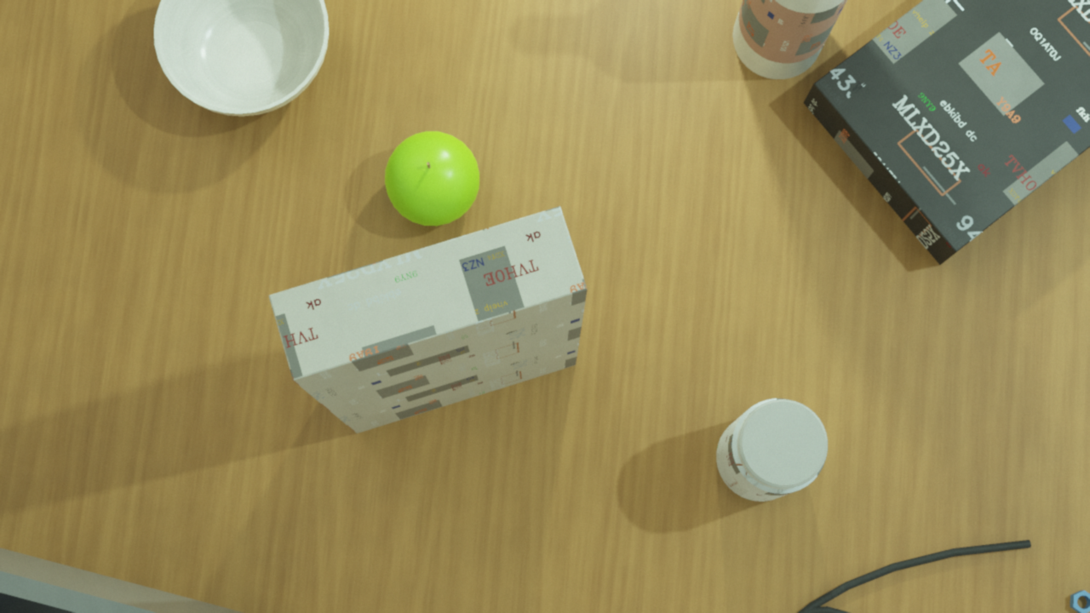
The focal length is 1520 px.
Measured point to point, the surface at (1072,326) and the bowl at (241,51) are 0.73 metres apart.
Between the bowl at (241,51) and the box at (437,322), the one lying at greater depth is the bowl.
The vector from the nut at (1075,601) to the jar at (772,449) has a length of 0.30 metres.
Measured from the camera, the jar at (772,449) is 1.09 metres away.
